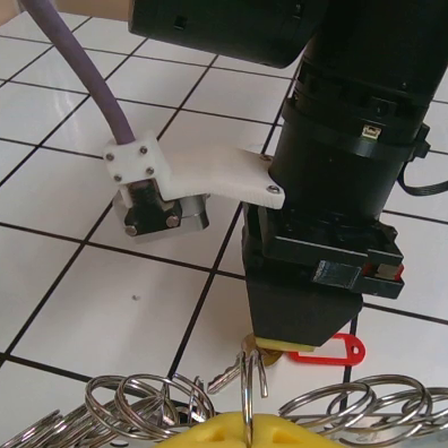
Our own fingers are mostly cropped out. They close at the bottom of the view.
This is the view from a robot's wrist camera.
sideways offset the red tag vs gripper
A rough figure will do. Around 67 mm to the right.
How far ahead of the fingertips, along the approach axis, is the red tag? A rough figure will do. Still 159 mm.
